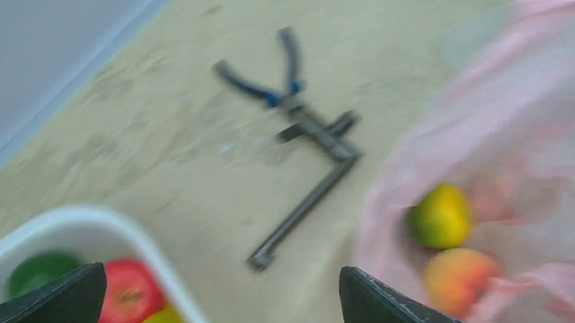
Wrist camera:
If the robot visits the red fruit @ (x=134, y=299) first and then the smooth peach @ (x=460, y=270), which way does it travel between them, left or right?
Right
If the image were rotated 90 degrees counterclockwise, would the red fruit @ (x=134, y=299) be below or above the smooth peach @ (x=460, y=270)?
Below
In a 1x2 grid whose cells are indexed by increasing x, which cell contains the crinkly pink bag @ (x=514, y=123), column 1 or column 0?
Column 1
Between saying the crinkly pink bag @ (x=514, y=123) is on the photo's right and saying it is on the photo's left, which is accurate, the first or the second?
The first
